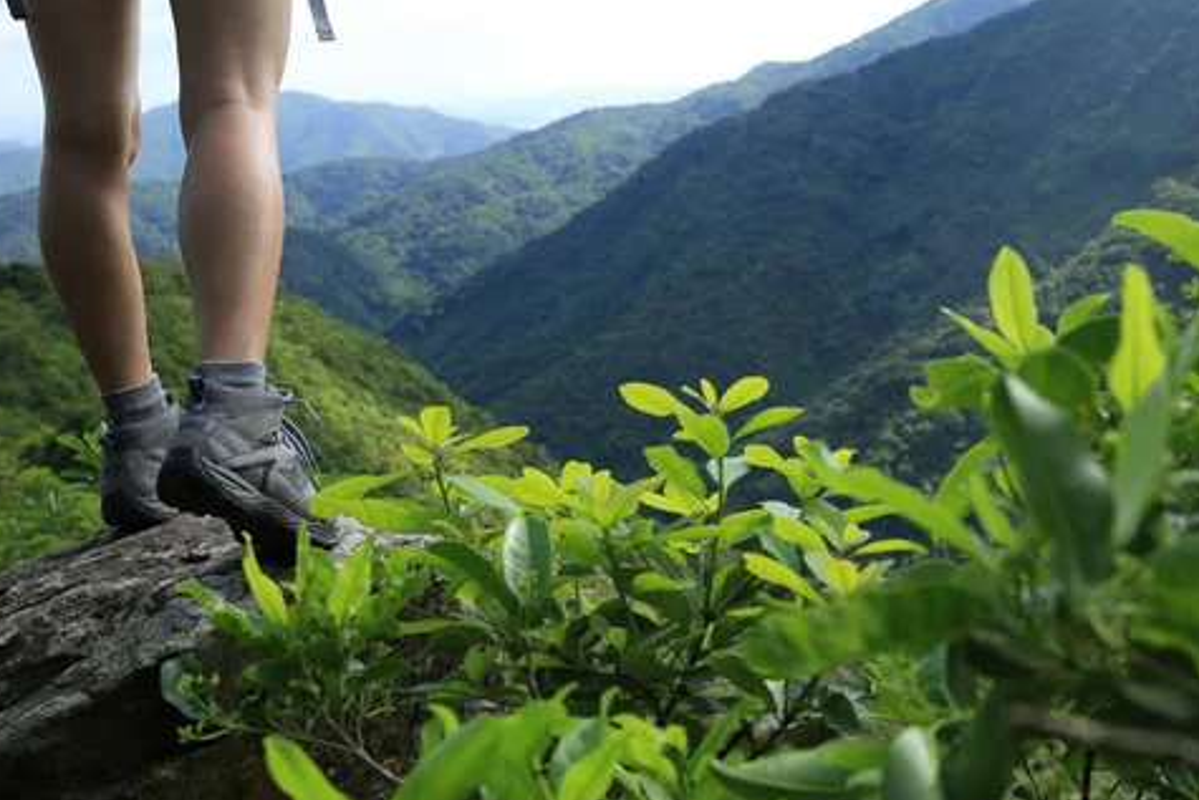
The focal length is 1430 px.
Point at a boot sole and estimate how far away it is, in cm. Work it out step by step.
Position in the image: (233, 503)
Endpoints: (160, 470), (331, 546)
Size in the image = sqrt((331 - 160)^2 + (546 - 470)^2) = 187 px
Actual size ≈ 16.8 cm
Depth = focal length * actual size / size in the image = 1430 * 16.8 / 187 = 128.5 cm
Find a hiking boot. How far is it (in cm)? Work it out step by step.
Position in the image: (243, 465)
Endpoints: (190, 377), (321, 546)
Size in the image = sqrt((321 - 190)^2 + (546 - 377)^2) = 214 px
Actual size ≈ 19.7 cm
Depth = focal length * actual size / size in the image = 1430 * 19.7 / 214 = 131.6 cm
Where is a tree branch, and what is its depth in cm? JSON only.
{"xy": [1192, 755], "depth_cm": 56.7}
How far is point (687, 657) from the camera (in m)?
0.971
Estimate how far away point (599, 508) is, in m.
0.918
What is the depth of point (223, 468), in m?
1.283
